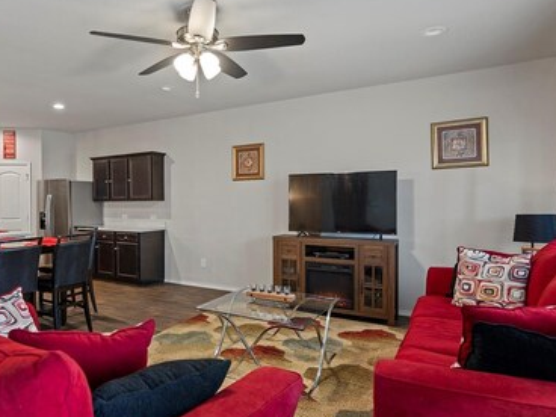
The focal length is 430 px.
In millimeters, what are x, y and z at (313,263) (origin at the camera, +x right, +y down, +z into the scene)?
(358, 623, 4990)

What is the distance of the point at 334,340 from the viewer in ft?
13.0

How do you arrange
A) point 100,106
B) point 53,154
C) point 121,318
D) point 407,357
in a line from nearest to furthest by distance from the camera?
point 407,357
point 121,318
point 100,106
point 53,154

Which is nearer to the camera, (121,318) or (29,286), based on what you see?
(29,286)

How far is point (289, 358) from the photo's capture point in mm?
3420

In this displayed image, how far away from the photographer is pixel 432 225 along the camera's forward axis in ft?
16.3

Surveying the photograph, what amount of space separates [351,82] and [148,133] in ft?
10.9

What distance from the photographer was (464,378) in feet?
5.17

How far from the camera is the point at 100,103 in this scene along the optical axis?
5.27 metres

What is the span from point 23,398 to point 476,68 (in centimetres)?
495

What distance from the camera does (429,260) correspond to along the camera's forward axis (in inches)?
196

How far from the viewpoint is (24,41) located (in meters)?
3.10

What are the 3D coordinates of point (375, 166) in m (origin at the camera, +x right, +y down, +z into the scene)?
(1.06, -0.48, 5.17)

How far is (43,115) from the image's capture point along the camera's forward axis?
580 centimetres

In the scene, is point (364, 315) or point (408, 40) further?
point (364, 315)

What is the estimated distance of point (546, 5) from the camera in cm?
323

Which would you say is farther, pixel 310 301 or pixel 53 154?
pixel 53 154

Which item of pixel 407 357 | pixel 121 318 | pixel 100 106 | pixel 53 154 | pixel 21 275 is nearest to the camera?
pixel 407 357

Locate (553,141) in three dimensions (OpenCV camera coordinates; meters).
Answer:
(2.52, -0.64, 4.55)

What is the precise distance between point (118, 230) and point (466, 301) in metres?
5.05

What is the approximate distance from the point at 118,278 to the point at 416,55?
495 cm

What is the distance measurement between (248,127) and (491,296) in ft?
11.8

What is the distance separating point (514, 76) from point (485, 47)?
783 mm
